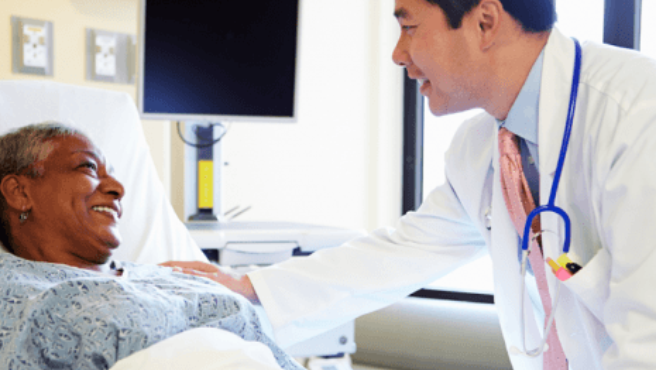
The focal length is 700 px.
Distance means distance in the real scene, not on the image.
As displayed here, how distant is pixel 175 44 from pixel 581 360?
1.52 m

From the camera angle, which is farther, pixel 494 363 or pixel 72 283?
pixel 494 363

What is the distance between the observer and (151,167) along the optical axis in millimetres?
1892

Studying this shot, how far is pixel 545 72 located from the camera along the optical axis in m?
1.22

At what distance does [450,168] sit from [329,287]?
0.38 m

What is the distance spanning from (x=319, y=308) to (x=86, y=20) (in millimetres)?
1405

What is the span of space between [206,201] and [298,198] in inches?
35.0

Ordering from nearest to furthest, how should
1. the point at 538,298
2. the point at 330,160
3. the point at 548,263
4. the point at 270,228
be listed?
the point at 548,263, the point at 538,298, the point at 270,228, the point at 330,160

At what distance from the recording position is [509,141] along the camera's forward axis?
1.31 meters

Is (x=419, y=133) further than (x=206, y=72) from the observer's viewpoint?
Yes

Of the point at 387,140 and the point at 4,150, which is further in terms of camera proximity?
the point at 387,140

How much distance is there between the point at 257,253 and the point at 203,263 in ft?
1.51

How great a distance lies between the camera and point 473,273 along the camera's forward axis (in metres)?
3.37

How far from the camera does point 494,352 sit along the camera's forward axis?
240 centimetres

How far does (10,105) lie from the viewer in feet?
5.35

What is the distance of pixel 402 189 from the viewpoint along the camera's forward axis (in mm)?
3587

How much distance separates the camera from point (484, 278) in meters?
3.34

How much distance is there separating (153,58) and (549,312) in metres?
1.44

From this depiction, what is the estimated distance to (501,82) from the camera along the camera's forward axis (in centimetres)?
128

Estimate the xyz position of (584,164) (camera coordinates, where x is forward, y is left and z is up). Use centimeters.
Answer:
(115, -43, 3)

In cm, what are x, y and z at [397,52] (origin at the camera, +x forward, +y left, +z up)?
(135, -13, 26)

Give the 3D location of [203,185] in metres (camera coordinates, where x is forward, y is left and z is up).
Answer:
(2.32, 0.41, 0.00)

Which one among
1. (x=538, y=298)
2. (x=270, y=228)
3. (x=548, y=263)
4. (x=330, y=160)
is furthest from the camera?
(x=330, y=160)
